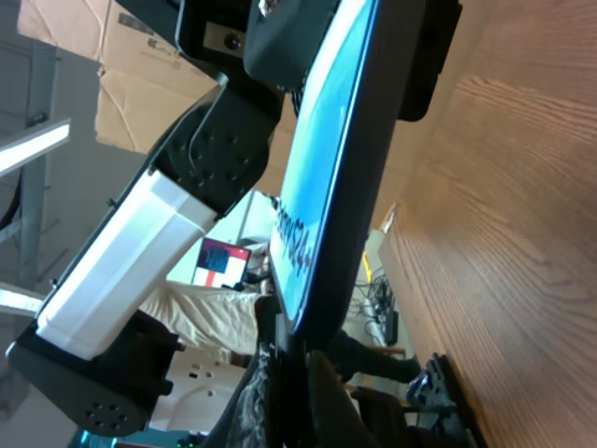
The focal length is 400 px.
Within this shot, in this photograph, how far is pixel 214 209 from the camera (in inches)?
10.48

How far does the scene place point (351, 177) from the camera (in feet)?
0.22

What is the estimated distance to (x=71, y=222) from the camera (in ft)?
11.88

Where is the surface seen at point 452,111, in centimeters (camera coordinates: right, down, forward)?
(30.0, -22.0, 78.0)

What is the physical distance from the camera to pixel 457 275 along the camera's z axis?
1.961 feet

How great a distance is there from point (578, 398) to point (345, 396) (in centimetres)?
39.8

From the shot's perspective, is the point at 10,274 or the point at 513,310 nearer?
the point at 513,310

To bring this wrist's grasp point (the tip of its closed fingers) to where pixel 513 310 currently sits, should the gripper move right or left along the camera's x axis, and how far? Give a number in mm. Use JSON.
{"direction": "right", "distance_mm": 251}

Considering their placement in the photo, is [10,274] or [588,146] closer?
[588,146]

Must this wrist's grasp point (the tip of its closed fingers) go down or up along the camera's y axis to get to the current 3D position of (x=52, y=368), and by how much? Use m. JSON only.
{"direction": "down", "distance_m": 0.081}

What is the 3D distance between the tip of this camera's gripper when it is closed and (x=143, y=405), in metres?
0.31

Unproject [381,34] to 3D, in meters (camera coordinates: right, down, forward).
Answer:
(0.013, -0.030, 0.064)

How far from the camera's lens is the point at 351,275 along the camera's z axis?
0.229 feet

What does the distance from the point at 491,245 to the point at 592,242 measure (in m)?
0.15

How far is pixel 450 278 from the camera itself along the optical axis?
0.61 metres

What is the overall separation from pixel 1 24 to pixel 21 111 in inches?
21.79

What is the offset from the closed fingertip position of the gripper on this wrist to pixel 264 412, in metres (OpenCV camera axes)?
(-0.006, -0.004, -0.031)

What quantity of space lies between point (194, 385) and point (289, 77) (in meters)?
0.31

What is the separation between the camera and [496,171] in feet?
1.90

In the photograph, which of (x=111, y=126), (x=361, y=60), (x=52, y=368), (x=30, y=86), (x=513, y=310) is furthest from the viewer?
(x=30, y=86)

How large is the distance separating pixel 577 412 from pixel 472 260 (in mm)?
249

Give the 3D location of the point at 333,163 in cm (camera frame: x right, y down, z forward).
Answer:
(0.6, -1.0, 6.8)

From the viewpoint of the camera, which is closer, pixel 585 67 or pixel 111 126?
pixel 585 67

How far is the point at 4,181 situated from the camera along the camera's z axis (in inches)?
112.53

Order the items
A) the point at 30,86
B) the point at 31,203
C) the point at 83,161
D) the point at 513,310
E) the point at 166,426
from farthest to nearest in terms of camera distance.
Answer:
the point at 83,161, the point at 31,203, the point at 30,86, the point at 513,310, the point at 166,426

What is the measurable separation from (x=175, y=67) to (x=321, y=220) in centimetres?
79.1

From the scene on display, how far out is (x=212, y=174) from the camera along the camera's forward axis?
252 mm
